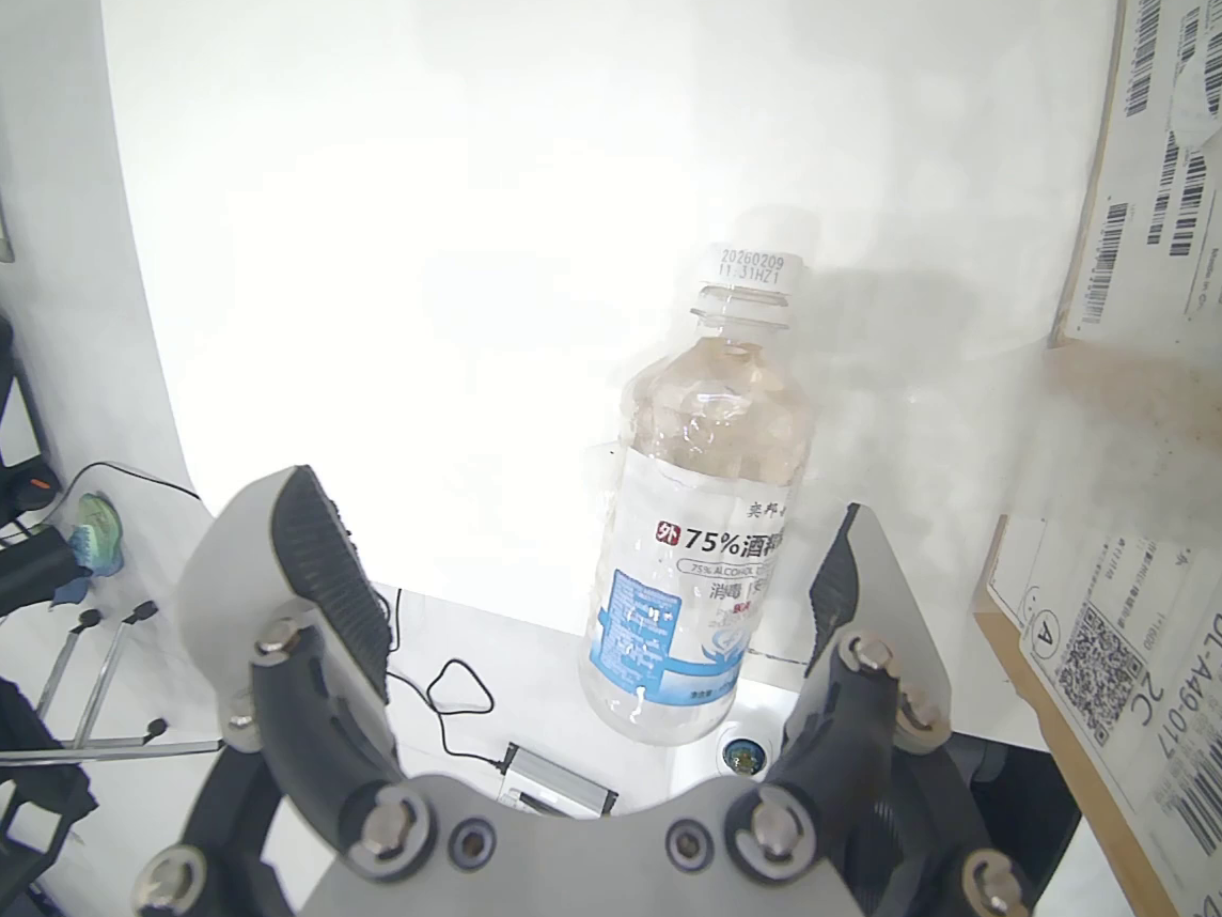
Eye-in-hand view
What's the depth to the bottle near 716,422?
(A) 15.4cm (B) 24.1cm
A
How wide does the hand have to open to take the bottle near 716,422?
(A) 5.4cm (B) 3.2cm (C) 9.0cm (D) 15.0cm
A
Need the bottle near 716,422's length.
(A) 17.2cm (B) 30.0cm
A
